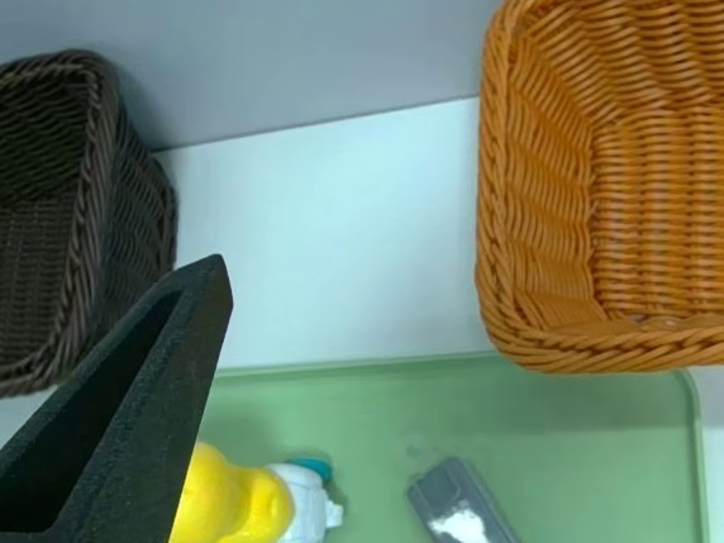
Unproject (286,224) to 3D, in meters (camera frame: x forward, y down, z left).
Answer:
(0.516, -0.028, 0.044)

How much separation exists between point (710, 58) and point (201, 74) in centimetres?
28.4

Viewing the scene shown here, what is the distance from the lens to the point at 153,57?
0.492 m

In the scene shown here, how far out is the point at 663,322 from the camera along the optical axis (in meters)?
0.372

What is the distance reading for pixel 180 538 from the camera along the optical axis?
346mm

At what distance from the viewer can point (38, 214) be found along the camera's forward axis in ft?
1.945

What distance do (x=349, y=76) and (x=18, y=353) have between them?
27.5 cm

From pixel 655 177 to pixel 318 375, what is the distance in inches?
8.31

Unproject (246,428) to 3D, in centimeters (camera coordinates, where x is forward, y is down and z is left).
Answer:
(47.1, 8.9, 6.4)

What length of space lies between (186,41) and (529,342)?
0.268 meters

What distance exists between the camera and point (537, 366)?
32.4 centimetres

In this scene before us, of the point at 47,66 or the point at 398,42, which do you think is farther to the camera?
the point at 47,66

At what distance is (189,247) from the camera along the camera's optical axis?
541 millimetres

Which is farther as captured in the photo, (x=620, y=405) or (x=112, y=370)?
(x=620, y=405)

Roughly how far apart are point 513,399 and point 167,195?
10.27 inches

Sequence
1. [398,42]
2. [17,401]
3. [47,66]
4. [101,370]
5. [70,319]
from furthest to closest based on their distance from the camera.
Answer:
[17,401]
[47,66]
[398,42]
[70,319]
[101,370]

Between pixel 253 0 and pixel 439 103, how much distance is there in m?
0.126

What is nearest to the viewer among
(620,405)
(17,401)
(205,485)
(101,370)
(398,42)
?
(101,370)

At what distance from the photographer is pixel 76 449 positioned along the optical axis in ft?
0.294

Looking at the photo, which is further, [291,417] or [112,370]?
[291,417]

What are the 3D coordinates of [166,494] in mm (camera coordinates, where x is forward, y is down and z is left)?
(97, 26, 22)

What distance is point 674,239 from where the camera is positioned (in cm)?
39.5

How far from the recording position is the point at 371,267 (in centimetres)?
47.8
